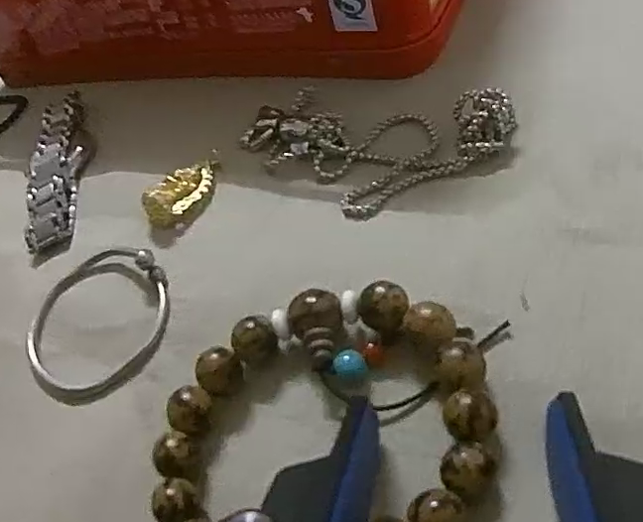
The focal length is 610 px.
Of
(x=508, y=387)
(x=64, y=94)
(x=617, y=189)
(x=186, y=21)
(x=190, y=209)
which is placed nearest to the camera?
(x=508, y=387)

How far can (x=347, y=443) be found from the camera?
0.345 feet

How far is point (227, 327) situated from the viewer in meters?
0.156

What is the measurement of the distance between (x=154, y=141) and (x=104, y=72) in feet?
0.217

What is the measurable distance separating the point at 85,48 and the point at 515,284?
20.9 centimetres

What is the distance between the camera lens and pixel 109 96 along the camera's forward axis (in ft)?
0.811

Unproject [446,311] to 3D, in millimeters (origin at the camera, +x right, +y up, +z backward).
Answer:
(27, -11, -129)

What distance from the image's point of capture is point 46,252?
19.6 cm

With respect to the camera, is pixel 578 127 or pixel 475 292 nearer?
pixel 475 292

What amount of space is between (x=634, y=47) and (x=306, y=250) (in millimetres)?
133

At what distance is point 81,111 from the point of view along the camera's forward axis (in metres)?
0.245

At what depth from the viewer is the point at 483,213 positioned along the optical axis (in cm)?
15.5

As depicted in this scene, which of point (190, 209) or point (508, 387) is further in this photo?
point (190, 209)

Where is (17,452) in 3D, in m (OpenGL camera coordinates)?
(-0.088, -0.051, -0.151)

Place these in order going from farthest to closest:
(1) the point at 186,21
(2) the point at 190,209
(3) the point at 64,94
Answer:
1. (3) the point at 64,94
2. (1) the point at 186,21
3. (2) the point at 190,209

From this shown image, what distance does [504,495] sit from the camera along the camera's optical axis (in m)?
0.111

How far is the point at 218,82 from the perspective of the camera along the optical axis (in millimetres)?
227

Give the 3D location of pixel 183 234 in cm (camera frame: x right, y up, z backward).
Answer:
(-4.2, 0.8, -18.1)

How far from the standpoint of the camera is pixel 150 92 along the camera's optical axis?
23.9cm

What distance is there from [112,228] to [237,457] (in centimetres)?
9.4

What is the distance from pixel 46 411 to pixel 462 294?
11.8 centimetres

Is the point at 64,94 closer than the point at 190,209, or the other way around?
the point at 190,209

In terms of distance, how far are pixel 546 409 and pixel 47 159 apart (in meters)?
0.194
